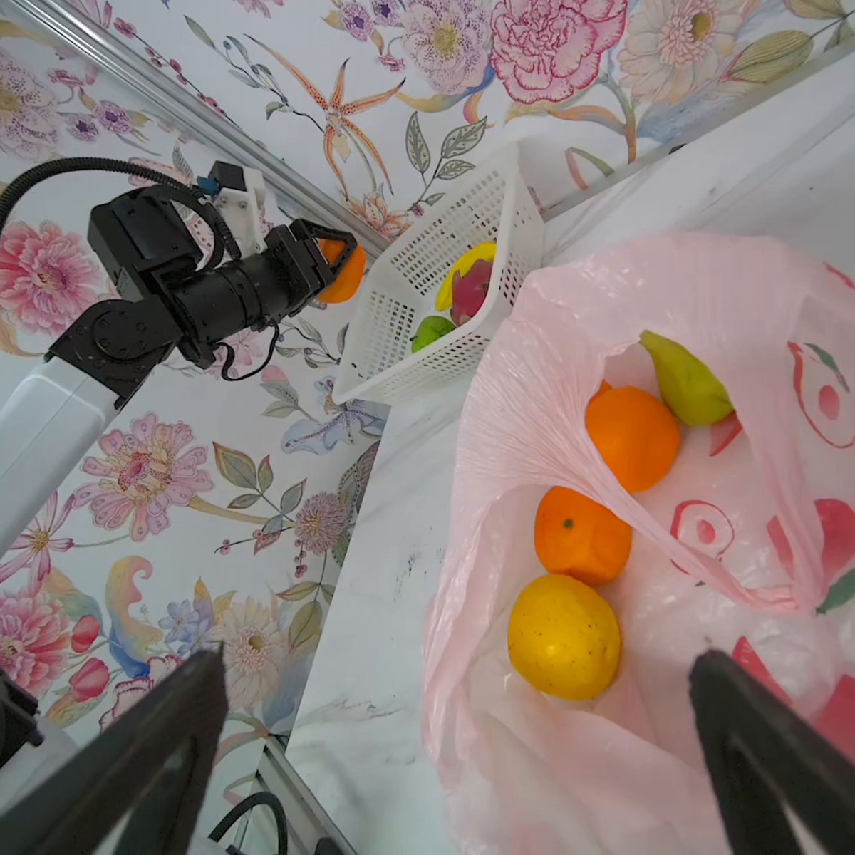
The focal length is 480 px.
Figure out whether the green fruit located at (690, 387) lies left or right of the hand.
Looks like right.
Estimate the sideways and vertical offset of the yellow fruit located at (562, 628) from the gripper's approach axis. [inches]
You'd move 2.9 inches right and 7.4 inches down.
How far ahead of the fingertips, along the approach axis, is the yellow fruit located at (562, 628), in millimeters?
Approx. 173 millimeters.
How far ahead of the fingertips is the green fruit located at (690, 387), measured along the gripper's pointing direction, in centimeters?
Approx. 24.6 centimeters.
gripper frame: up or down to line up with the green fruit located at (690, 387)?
You'd move down.
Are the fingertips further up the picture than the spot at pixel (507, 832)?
Yes.
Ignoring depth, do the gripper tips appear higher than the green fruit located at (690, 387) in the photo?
No.
